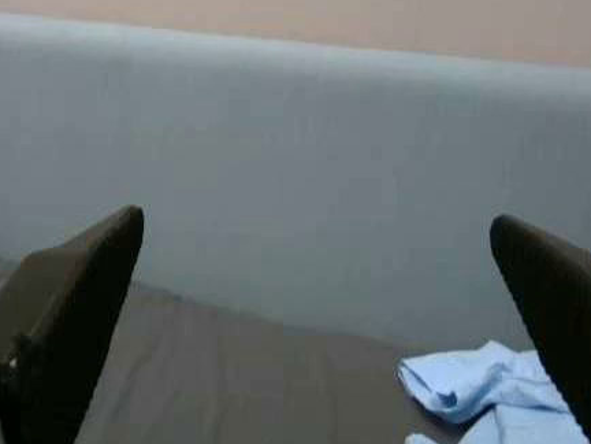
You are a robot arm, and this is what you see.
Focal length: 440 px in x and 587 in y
Compute the depth of point (449,306) in camera coordinates. About 77.8 centimeters from the camera.
Compute the depth of point (19,59) in camera coordinates. About 85.8 centimeters from the camera.
Compute the depth of point (216,110) in camera coordinates. About 79.8 centimeters from the camera.
